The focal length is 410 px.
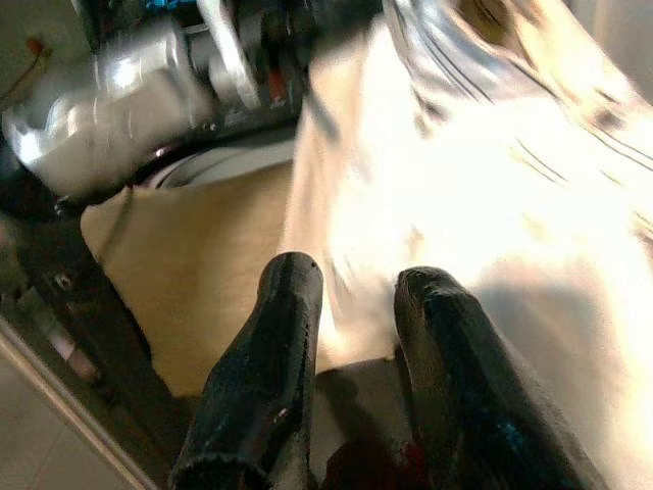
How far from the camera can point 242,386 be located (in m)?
0.059

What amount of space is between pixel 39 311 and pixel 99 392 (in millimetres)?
149

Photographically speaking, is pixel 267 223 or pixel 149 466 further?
pixel 149 466

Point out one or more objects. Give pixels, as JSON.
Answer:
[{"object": "white garment", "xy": [460, 184]}]

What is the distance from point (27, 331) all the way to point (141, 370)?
142 mm

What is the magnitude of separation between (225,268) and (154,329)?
12.9 cm

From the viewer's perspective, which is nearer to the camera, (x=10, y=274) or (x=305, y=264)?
(x=305, y=264)

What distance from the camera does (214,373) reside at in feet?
0.212

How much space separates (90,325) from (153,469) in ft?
0.919

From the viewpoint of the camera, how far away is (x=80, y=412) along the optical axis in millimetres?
563

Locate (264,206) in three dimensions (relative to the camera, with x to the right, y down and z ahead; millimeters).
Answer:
(-66, -33, 442)

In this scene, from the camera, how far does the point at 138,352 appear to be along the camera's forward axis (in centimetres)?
53.7

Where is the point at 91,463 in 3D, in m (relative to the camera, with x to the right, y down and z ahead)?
(-0.342, 0.329, 0.594)

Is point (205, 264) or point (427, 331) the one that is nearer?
point (427, 331)

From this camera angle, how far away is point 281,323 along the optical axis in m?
0.069

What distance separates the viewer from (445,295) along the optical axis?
0.076m

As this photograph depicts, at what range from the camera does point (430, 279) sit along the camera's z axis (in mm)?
86

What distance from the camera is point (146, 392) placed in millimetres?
570
